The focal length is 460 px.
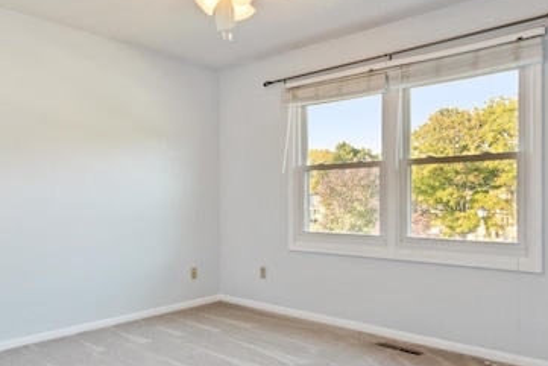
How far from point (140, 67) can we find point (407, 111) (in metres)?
2.34

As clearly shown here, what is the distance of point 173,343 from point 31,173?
5.45ft

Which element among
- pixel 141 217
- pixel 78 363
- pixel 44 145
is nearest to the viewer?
pixel 78 363

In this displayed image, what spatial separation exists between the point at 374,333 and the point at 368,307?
20 cm

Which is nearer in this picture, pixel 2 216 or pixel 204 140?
pixel 2 216

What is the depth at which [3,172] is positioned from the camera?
10.5 feet

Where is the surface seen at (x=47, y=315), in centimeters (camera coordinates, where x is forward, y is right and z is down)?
(338, -174, 102)

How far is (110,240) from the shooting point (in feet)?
12.6

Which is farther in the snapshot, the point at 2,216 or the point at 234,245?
the point at 234,245

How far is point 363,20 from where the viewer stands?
3.63 metres

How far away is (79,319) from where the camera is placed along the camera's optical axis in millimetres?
3575

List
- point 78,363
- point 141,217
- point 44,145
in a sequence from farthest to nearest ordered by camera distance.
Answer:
point 141,217 > point 44,145 > point 78,363

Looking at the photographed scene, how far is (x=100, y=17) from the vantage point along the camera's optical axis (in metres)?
3.41

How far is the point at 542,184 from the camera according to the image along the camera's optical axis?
3006 mm

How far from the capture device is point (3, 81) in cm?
322

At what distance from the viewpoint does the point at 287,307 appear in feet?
13.9

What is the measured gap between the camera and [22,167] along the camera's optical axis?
3.30m

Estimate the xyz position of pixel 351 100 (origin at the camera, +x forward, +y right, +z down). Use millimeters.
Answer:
(4016, 644, -688)

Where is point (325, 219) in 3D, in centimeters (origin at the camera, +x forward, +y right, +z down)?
(414, 45, 33)

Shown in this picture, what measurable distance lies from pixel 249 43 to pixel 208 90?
35.6 inches

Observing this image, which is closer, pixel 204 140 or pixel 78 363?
pixel 78 363

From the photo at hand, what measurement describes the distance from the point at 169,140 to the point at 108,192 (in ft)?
2.74

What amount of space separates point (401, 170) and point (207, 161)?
2.01m
